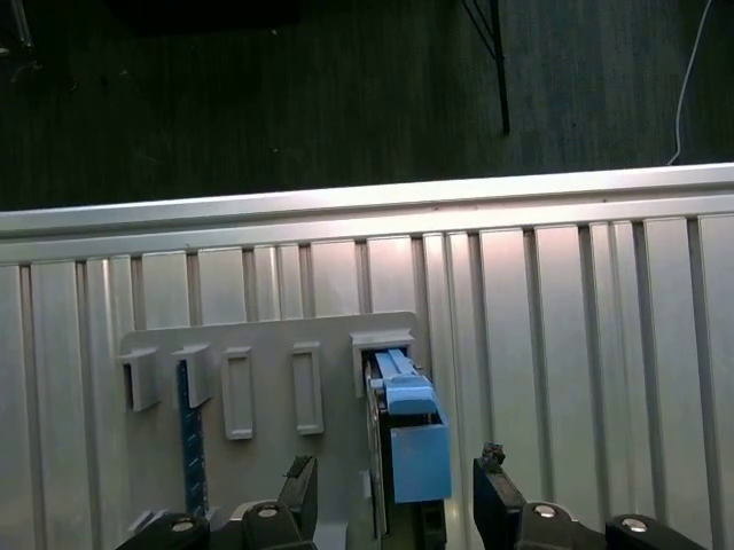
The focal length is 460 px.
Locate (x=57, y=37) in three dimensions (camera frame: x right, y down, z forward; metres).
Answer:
(-0.765, -0.608, 1.119)

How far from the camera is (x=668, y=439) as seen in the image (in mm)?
320

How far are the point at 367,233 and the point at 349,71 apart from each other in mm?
955

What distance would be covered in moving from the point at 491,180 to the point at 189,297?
8.97 inches

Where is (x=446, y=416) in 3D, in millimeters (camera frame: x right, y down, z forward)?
(57, 95, 319)

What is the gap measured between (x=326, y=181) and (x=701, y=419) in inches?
36.88

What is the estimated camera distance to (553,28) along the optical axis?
3.825 ft

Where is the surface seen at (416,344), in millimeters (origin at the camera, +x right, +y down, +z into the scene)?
(36, 44, 316)

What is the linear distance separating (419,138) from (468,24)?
0.33 meters

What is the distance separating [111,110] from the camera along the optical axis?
1.12m

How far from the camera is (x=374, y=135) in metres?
1.13

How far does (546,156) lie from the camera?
3.749 ft

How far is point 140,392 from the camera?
0.29m

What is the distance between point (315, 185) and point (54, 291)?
2.789 ft

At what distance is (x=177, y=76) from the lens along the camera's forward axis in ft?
3.69

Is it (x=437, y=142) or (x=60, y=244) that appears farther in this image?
(x=437, y=142)

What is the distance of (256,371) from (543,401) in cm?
20.2

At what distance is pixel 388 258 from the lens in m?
0.32

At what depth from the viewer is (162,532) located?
0.10 meters

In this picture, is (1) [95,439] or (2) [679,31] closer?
(1) [95,439]
